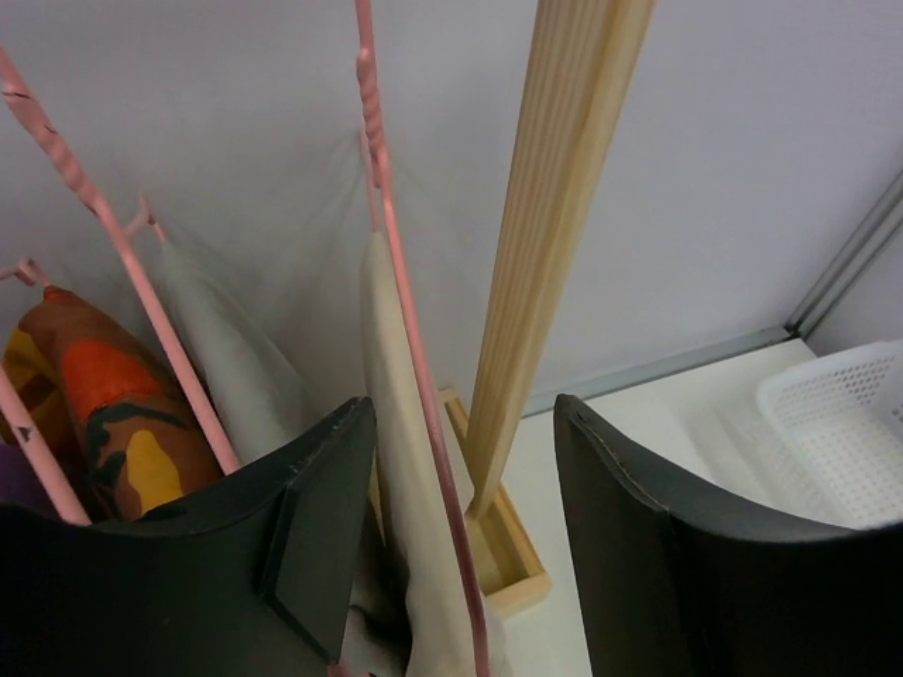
If you ran np.fliplr on the photo, which side would the wooden post near [587, 41] appear on, left or right? Format: JSON -> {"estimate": "left"}
If each half of the frame held a separate inventory, which half's inventory, right or left, would contain the purple garment near [20, 487]? Format: JSON -> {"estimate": "left"}
